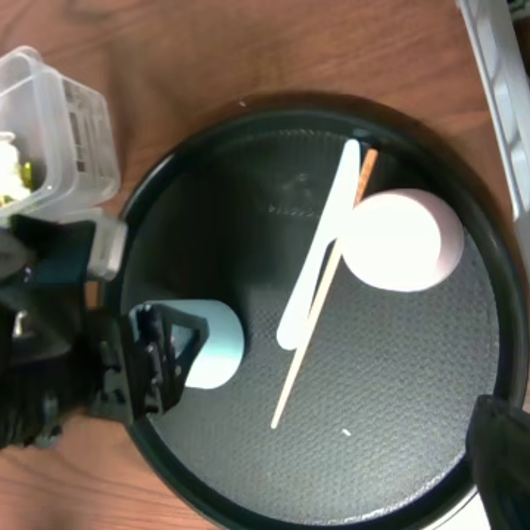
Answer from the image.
Question: If this photo were printed as a transparency, would the round tray at pixel (x=358, y=465) appear on the left or right when viewed face-up?
Answer: right

Question: Is there more horizontal room between the round tray at pixel (x=358, y=465) and the right edge of the photo than between it and the left edge?
Answer: no

Question: Scanning the camera image from right to left, does the chopstick at pixel (x=371, y=152) show up earlier than the gripper?
Answer: yes

Question: Which side of the chopstick at pixel (x=371, y=152) do I nudge, left or right, so it ends up farther from the middle of the image?
Answer: left

